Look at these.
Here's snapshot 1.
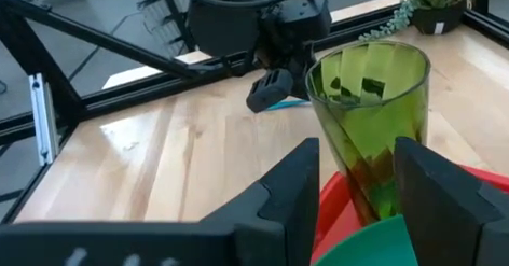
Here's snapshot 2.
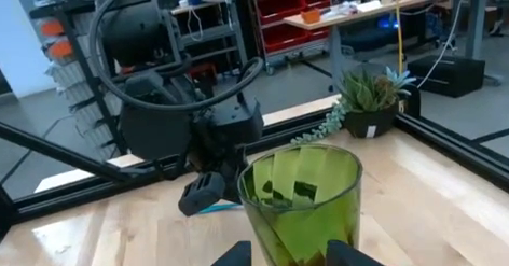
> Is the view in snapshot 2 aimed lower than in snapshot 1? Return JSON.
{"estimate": "no"}
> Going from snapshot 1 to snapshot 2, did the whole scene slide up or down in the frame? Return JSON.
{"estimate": "down"}
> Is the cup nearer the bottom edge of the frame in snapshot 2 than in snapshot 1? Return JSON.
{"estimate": "yes"}
